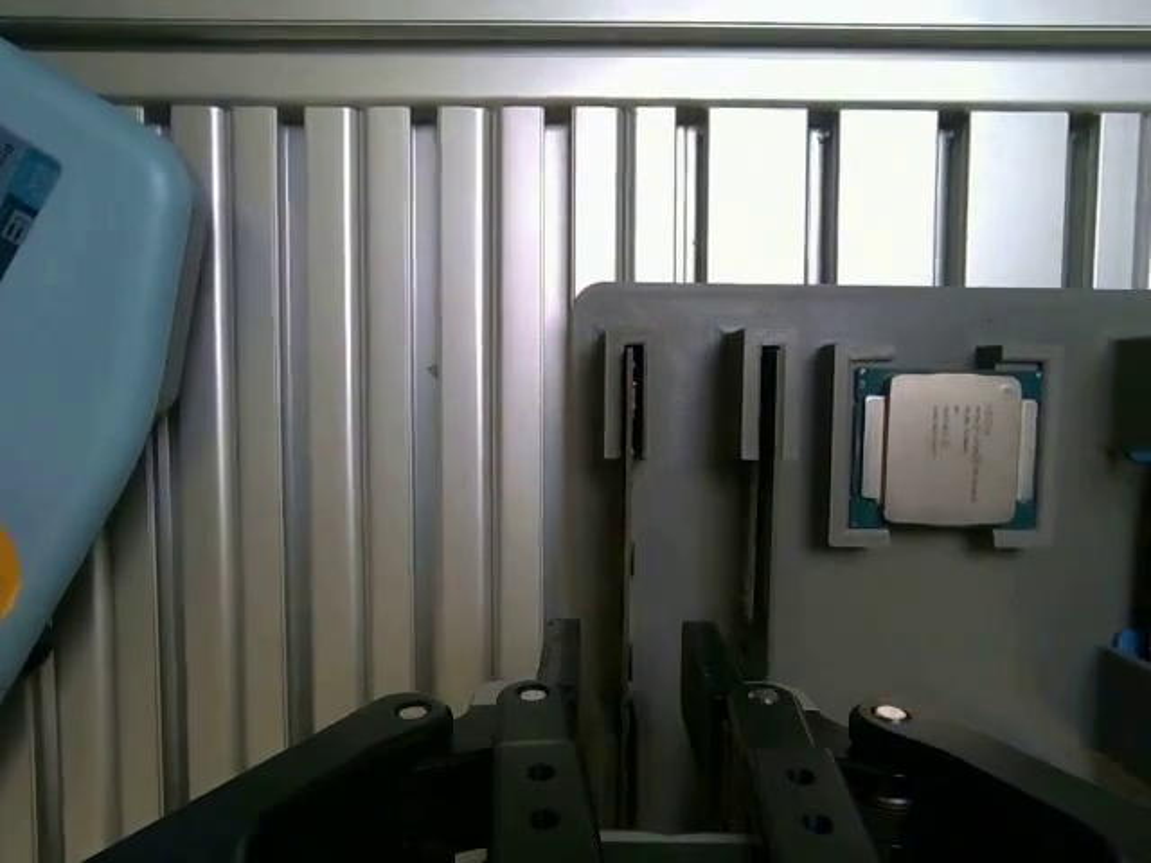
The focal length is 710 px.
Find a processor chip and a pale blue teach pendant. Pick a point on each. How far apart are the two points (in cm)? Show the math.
Processor chip: pixel (954, 448), depth ≈ 19.5 cm
Pale blue teach pendant: pixel (101, 220), depth ≈ 17.6 cm
Offset in the image plane ≈ 23.2 cm
Depth offset = 19.5 - 17.6 = 1.9 cm
Distance = sqrt(offset in the image plane^2 + depth offset^2) = sqrt(23.2^2 + 1.9^2) = 23.3 cm
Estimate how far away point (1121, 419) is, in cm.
20.6
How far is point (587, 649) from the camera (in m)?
0.216
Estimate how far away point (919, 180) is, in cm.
21.2
